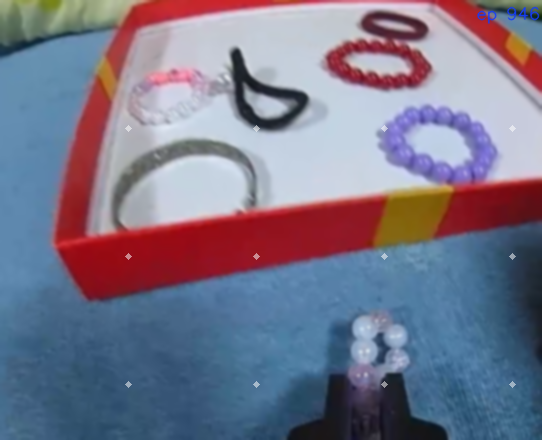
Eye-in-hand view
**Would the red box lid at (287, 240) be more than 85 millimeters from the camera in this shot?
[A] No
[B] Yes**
[B] Yes

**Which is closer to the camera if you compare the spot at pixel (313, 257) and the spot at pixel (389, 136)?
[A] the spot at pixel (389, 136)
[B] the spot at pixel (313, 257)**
[B] the spot at pixel (313, 257)

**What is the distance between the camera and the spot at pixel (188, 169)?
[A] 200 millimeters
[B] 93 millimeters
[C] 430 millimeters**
[A] 200 millimeters

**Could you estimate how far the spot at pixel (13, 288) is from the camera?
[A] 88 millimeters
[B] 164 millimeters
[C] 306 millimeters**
[B] 164 millimeters

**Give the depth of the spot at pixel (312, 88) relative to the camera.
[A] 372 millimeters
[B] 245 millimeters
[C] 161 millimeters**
[B] 245 millimeters

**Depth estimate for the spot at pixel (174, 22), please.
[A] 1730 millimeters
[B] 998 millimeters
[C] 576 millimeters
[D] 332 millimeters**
[D] 332 millimeters

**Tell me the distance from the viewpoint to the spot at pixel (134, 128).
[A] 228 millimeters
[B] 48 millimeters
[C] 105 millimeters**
[A] 228 millimeters

